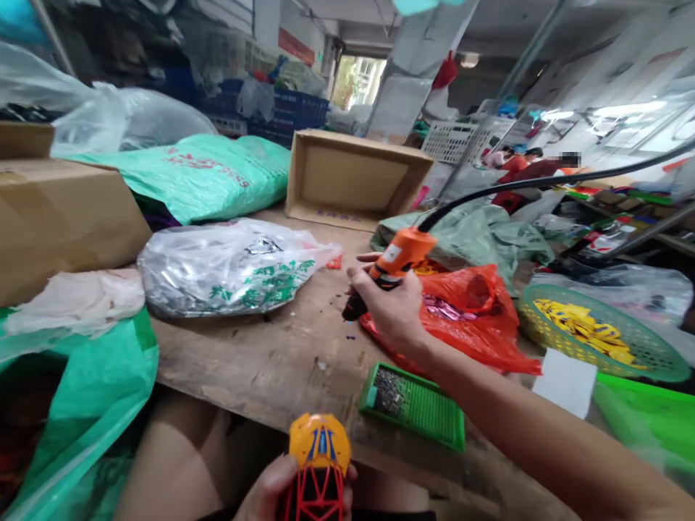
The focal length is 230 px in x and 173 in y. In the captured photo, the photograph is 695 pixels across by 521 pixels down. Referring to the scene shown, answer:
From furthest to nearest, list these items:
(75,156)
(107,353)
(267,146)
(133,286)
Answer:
(267,146) → (75,156) → (133,286) → (107,353)

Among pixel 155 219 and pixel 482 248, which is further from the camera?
pixel 482 248

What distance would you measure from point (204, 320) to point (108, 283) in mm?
170

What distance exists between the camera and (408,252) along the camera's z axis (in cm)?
22.1

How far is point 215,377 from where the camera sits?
0.318m

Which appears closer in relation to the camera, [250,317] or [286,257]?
[250,317]

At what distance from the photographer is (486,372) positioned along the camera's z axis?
0.251 metres

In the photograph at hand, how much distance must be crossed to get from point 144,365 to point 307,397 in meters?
0.242

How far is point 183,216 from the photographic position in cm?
47.2

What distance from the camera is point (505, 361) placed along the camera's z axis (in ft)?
1.062

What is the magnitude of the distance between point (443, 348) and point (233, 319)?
0.351 metres

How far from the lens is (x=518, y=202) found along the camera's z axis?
3124 mm

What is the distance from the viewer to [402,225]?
0.603 m

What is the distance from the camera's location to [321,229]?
784 millimetres

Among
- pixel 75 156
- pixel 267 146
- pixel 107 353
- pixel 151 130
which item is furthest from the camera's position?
pixel 267 146

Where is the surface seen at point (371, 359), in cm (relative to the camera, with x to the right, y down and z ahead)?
(4.0, 23.5, 41.4)

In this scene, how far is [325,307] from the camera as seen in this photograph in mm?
500

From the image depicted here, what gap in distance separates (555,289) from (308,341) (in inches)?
26.08

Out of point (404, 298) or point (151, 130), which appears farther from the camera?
point (151, 130)

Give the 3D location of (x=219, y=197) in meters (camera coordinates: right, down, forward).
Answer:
(-0.327, -0.212, 0.554)

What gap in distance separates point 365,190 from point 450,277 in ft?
2.409

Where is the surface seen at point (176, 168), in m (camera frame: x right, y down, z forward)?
(-0.418, -0.299, 0.524)

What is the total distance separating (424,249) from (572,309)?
685 mm
